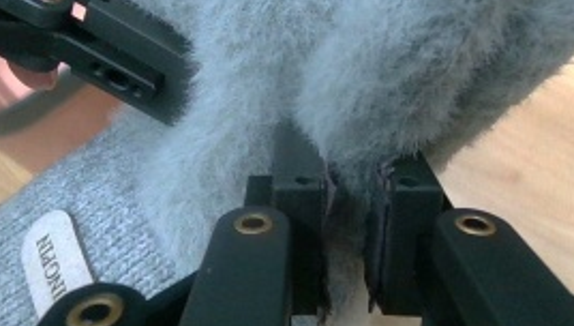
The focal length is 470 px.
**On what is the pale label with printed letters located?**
The label is on the grey knitted fabric.

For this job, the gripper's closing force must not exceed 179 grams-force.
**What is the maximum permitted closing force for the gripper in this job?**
179 grams-force

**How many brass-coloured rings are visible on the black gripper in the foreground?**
Three brass-coloured rings are visible.

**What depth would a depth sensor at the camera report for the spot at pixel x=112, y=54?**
The camera sees the spot at pixel x=112, y=54 at a depth of 10.7 cm.

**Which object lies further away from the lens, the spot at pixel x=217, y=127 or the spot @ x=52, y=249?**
When the spot at pixel x=217, y=127 and the spot @ x=52, y=249 are compared by camera distance, the farther is the spot @ x=52, y=249.

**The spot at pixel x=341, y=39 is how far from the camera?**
Looking through the camera, the spot at pixel x=341, y=39 is about 8.4 cm away.

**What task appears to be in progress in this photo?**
Gripping a fluffy grey item

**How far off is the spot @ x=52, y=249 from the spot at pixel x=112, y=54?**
The spot @ x=52, y=249 lies at a distance from the spot at pixel x=112, y=54 of about 8.8 cm.

